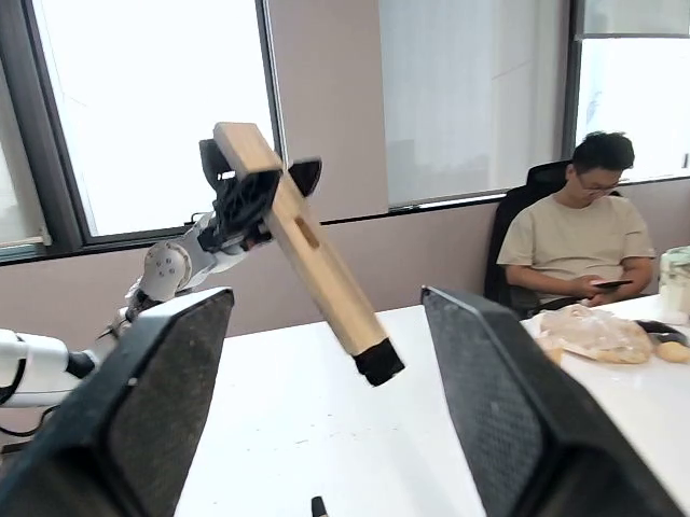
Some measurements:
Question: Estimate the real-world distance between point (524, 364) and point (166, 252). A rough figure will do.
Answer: ~40 centimeters.

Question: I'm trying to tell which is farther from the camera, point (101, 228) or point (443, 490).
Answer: Point (101, 228).

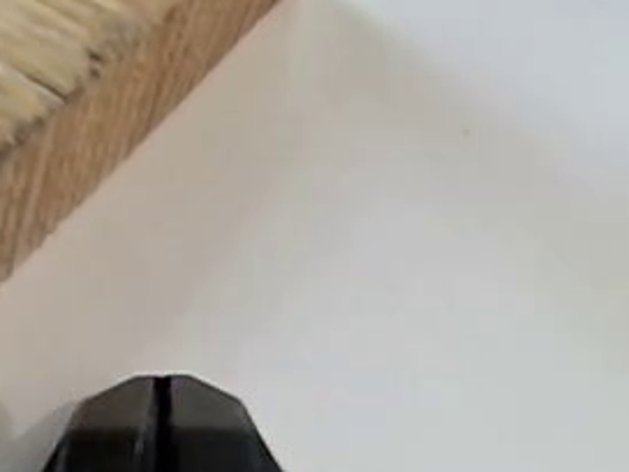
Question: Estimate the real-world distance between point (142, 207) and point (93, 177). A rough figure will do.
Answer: ~1 centimeter.

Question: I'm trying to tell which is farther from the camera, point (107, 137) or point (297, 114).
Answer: Point (297, 114).

